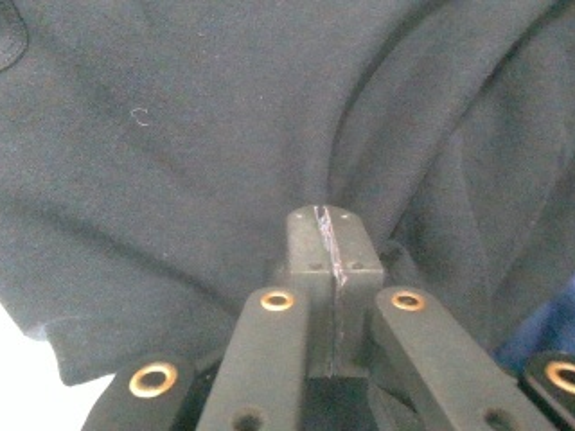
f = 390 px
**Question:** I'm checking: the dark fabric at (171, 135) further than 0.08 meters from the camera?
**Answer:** Yep.

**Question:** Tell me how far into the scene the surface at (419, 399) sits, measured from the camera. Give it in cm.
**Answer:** The surface at (419, 399) sits about 5.6 centimeters away.

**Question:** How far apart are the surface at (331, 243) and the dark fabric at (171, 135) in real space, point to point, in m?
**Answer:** Best guess: 0.087 meters.

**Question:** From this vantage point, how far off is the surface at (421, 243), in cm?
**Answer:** That's 14.8 centimeters.

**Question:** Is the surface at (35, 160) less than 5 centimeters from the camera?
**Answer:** Nope.

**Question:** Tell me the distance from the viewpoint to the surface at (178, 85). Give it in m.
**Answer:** Maybe 0.157 meters.

